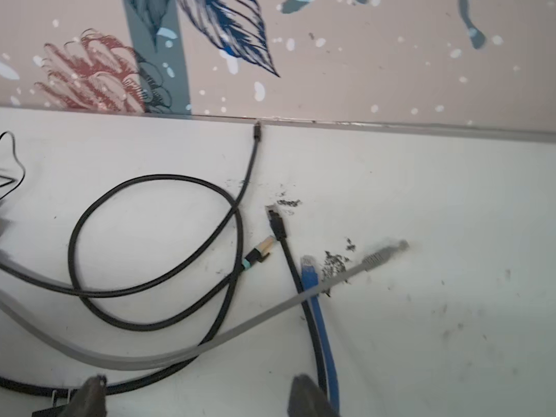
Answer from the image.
Tell me the distance from the camera to point <249, 329>. (Unit: centimeters) Tell me briefly.
31.1 cm or so.
Which one is more in the foreground, point <170, 59> or point <506, 374>? Answer in a sentence.
It's point <506, 374>.
What's the camera-distance offset of point <182, 77> beyond point <107, 382>? (Unit: centimeters) Tell me briefly.
Roughly 25.6 cm.
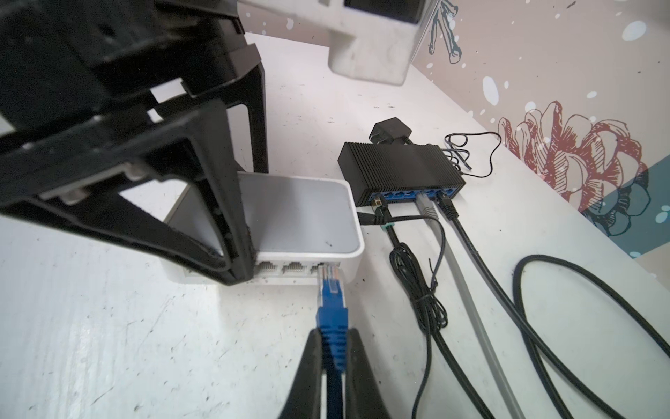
Tell me the distance from the camera to point <498, 139>. (Unit: centimeters) Tell me briefly.
51.3 cm or so.
Which one is more in the foreground, point <339, 23> or point <524, 136>? Answer in a sentence.
It's point <339, 23>.
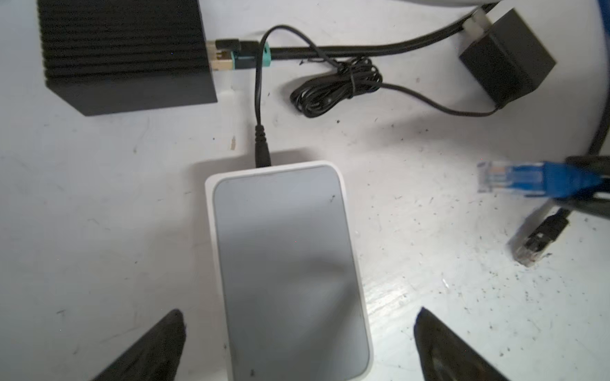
Tell me the distance from the camera to point <306, 305>. (Unit: centimeters) Tell me briefly.
11.4 cm or so.
Which one is more in the foreground, point <265, 53> or point <440, 261>? Answer in a sentence.
It's point <265, 53>.
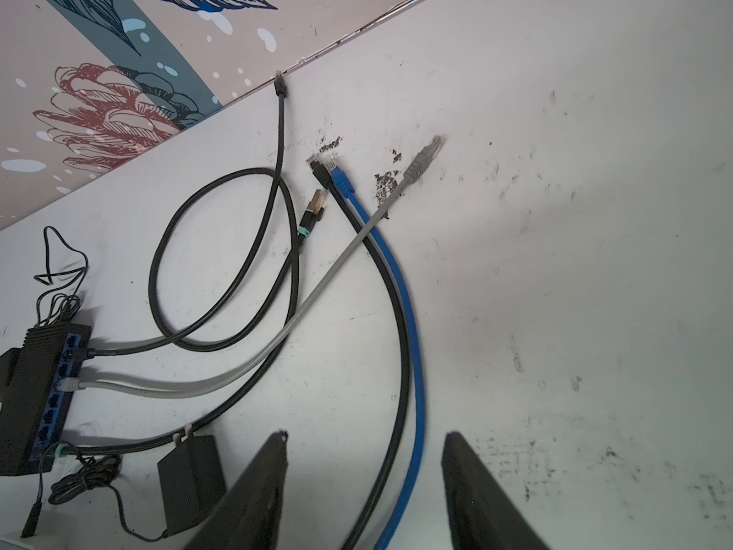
Tell me the distance from the camera to point <35, 68>. (Unit: centimeters) Tell me briefly.
40.0 cm or so.
Which one is more in the foreground, point <232, 201> or point <507, 364>? Answer in a sentence.
It's point <507, 364>.
